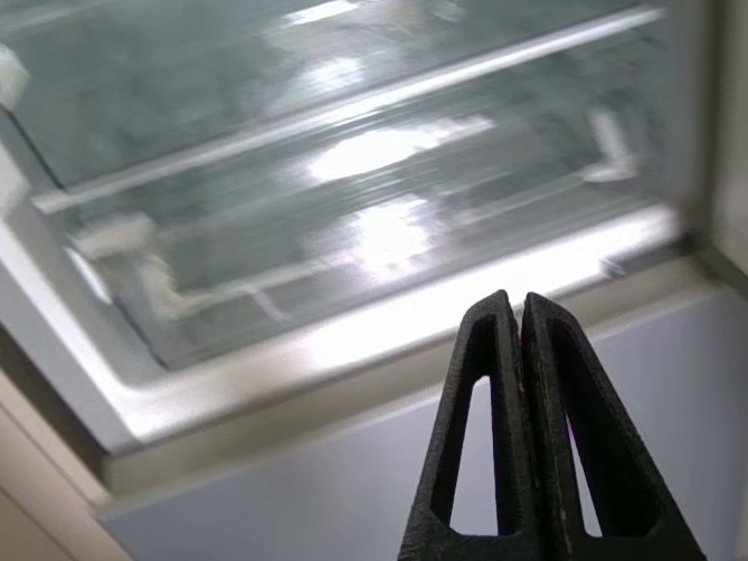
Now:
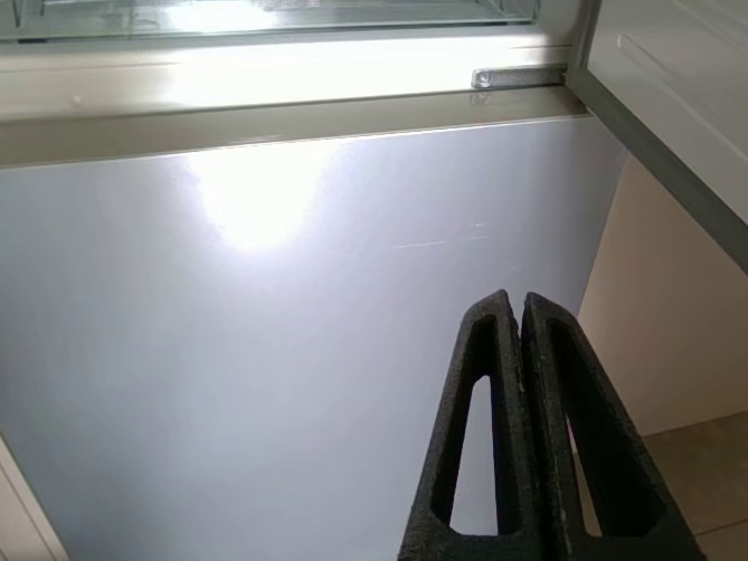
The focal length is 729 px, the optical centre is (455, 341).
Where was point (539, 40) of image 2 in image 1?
[663, 217]
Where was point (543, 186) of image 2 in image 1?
[702, 349]
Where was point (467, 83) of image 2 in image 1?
[601, 273]
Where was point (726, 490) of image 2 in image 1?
out of view
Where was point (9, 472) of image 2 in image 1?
out of view
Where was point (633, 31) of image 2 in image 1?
out of view
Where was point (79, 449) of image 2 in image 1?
out of view
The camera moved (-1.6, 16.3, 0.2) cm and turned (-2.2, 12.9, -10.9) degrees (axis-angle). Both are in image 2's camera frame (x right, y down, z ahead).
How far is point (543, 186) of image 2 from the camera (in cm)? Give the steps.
Match in image 1: (702, 349)
Lens distortion: small
Without the rotation = (702, 349) rotated by (2.2, -12.9, 10.9) degrees = (527, 351)
Shift in y = 351 − 186 = 165 px
Pixels from centre = 351 − 341 = 10 px
Depth = (focal length × move down − pixels from centre × move ahead) ÷ shift = (729 × 16.3 − 10 × 0.2) ÷ 165 = (11882.7 − 2) ÷ 165 = 11880.7 ÷ 165 = 72.0 cm
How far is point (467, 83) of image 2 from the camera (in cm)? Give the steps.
Match in image 1: (601, 273)
Lens distortion: small
Without the rotation = (601, 273) rotated by (2.2, -12.9, 10.9) degrees = (449, 259)
Shift in y = 259 − 83 = 176 px
Pixels from centre = 259 − 341 = -82 px
Depth = (focal length × move down − pixels from centre × move ahead) ÷ shift = (729 × 16.3 − (-82) × 0.2) ÷ 176 = (11882.7 − (-16.4)) ÷ 176 = 11899.1 ÷ 176 = 67.6 cm
